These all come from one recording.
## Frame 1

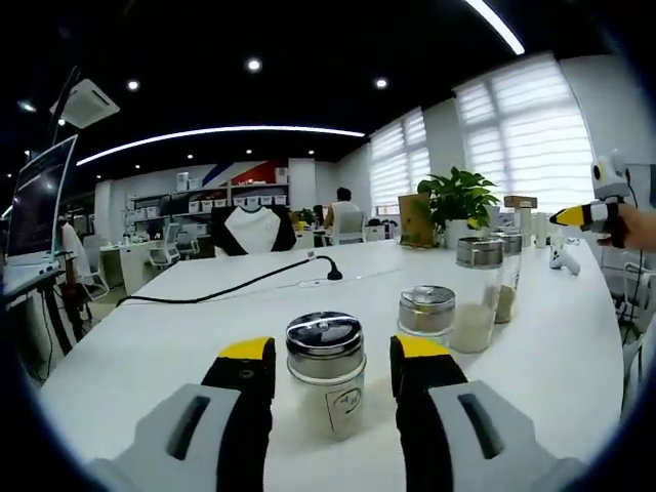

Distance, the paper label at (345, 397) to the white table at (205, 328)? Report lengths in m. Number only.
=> 0.258
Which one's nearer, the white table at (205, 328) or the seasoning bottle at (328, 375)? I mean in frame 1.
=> seasoning bottle
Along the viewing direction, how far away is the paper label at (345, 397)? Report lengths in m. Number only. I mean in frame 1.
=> 0.099
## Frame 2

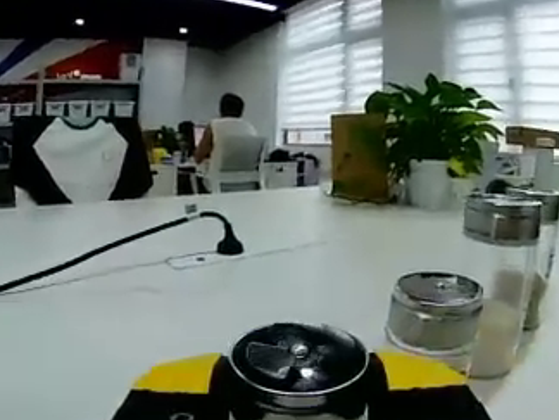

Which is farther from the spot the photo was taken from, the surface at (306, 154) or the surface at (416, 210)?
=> surface at (306, 154)
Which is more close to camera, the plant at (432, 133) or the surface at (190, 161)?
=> plant at (432, 133)
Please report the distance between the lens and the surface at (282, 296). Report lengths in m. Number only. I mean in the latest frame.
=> 0.359
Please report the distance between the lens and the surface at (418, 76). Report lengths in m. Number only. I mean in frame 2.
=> 2.617
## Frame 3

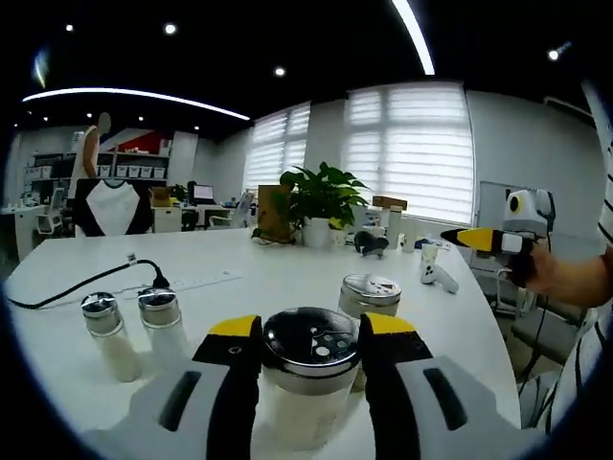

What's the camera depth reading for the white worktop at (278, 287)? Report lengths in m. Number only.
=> 0.416
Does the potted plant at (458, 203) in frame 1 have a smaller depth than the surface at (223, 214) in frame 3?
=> Yes.
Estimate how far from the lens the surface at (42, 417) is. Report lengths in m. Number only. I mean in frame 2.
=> 0.152
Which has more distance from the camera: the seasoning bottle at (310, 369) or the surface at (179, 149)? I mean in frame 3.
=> surface at (179, 149)
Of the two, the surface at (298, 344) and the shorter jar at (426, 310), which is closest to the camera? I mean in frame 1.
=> surface at (298, 344)
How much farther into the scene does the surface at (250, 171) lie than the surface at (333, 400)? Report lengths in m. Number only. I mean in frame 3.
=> 3.863
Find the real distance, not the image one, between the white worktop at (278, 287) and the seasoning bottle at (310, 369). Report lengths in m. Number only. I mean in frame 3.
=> 0.363
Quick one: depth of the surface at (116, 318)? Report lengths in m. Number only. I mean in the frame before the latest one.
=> 0.289
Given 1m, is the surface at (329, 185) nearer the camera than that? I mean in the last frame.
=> Yes.
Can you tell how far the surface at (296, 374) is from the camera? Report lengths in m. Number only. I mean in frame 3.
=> 0.068
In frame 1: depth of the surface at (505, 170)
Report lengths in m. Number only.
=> 1.728
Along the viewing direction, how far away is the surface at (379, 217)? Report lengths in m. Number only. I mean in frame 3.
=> 1.738
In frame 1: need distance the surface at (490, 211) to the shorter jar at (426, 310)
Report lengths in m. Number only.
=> 1.374
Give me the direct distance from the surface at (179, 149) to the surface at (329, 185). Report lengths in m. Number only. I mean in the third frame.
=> 4.773
